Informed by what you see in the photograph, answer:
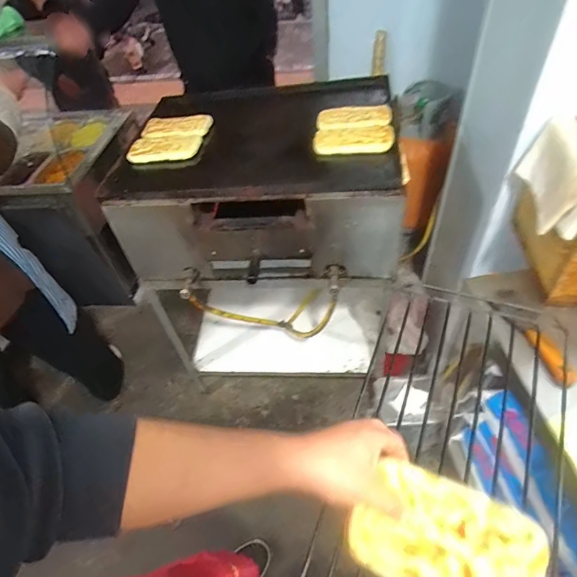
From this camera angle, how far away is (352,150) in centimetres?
91.3

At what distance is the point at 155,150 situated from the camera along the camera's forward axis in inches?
40.28

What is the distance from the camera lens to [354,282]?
1.055m

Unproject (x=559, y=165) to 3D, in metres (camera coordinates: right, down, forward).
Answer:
(0.437, -0.199, 0.668)

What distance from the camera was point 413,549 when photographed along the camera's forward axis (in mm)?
389

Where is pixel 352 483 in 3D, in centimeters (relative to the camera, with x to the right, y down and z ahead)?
(5.8, 17.8, 37.8)

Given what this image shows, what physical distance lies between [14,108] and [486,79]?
195.8 centimetres

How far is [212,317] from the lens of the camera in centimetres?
157.9

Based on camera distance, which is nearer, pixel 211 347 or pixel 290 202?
pixel 290 202

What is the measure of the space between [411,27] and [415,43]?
7.7cm

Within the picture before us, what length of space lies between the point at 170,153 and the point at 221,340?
0.758 metres

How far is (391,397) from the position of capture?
141.5 cm

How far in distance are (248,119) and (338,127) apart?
29.2 cm

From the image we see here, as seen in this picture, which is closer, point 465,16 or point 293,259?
point 293,259

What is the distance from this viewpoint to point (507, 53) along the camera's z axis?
192.5cm

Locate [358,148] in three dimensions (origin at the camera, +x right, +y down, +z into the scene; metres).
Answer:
(0.154, -0.307, 0.913)

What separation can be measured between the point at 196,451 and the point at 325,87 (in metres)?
1.086

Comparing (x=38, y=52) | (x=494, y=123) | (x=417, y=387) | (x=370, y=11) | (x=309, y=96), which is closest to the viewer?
(x=309, y=96)

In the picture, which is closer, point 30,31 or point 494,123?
point 30,31

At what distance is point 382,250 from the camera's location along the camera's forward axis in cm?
97.3

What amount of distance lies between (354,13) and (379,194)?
132.7cm

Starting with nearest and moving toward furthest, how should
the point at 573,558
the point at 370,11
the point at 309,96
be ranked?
the point at 573,558 < the point at 309,96 < the point at 370,11

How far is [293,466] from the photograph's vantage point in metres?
0.366
